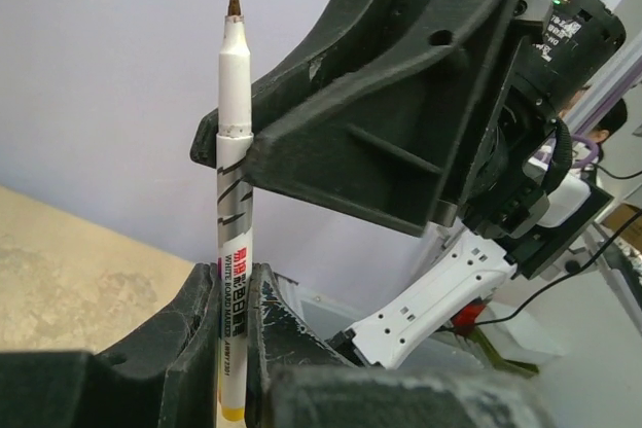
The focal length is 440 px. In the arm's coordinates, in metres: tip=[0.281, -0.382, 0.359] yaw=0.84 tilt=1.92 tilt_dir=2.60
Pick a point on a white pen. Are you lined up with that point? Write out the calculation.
White pen: pixel (235, 206)
Where the gripper would land if lowered vertically: (238, 270)
Error right in the picture ~ -0.015 m
Error up in the picture ~ -0.019 m (measured parallel to the ground, though from here the point appears above the landing spot)
Picture right, in the arm's axes = (cos(yaw), sin(yaw)) = (cos(0.84), sin(0.84)) = (0.667, 0.745)
Picture up, in the arm's axes = (-sin(yaw), cos(yaw)) = (-0.745, 0.667)
Move = error right * picture right + error up * picture up = -0.015 * (0.667, 0.745) + (-0.019) * (-0.745, 0.667) = (0.004, -0.024) m
Target = tip + move = (0.281, -0.382) + (0.004, -0.024) = (0.285, -0.406) m
Distance to move = sqrt(0.004**2 + (-0.024)**2) = 0.024 m
Lined up (within 0.02 m)? 0.024 >= 0.02, so no
